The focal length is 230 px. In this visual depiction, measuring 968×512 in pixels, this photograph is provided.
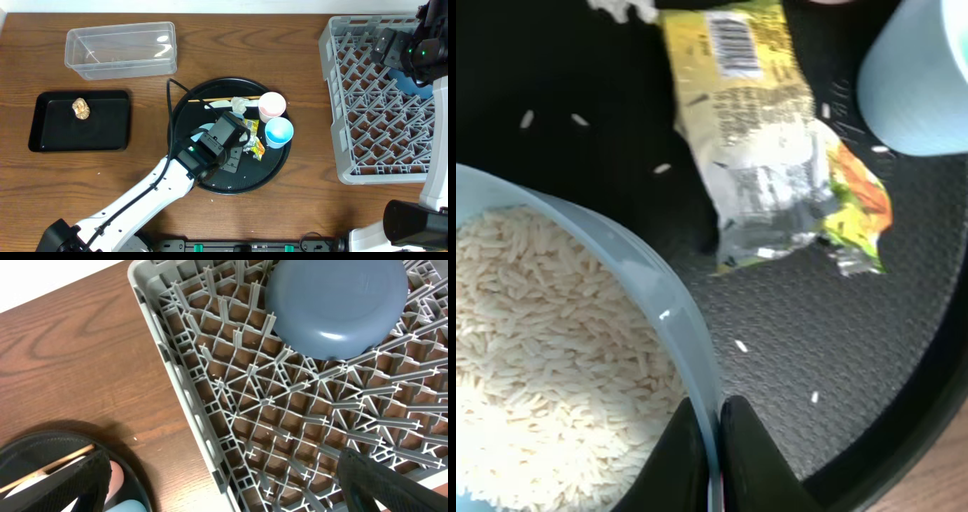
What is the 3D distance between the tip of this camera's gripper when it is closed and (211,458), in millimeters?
212

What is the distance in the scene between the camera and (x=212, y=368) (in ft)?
1.327

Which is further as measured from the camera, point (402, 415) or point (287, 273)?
point (402, 415)

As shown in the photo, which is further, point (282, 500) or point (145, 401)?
point (145, 401)

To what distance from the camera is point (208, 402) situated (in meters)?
0.394

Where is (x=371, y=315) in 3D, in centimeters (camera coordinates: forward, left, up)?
(30.2, -20.0, 9.3)

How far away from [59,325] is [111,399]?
0.605 feet

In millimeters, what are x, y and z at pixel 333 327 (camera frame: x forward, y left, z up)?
(307, -152, 79)

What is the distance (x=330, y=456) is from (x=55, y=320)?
1.837 feet

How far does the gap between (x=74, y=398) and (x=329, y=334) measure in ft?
1.478

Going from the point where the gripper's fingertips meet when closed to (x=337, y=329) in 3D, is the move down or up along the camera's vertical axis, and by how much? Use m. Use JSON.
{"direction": "up", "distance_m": 0.110}

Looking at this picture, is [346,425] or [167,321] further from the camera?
[167,321]

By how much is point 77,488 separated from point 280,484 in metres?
0.351

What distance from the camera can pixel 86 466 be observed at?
78 mm

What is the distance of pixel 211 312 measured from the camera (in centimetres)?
41.5

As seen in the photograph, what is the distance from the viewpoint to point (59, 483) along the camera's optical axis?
0.217ft

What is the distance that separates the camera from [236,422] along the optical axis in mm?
393

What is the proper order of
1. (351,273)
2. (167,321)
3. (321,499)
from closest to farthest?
(351,273)
(321,499)
(167,321)

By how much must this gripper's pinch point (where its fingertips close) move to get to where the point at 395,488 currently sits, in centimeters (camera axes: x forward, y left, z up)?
(-3.0, -5.0, 0.5)

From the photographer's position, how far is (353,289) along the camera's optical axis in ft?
1.002

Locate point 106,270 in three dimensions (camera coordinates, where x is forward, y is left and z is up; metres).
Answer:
(0.447, 0.229, 0.228)

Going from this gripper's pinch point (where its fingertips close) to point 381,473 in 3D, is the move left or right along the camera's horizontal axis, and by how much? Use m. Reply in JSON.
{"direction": "right", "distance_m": 0.052}

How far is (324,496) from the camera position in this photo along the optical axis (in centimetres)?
35.9

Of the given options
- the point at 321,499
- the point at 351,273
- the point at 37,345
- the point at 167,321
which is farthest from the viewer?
the point at 37,345

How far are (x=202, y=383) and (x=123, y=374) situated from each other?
0.154m

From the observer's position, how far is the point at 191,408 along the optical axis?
311 millimetres

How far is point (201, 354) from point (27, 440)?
347mm
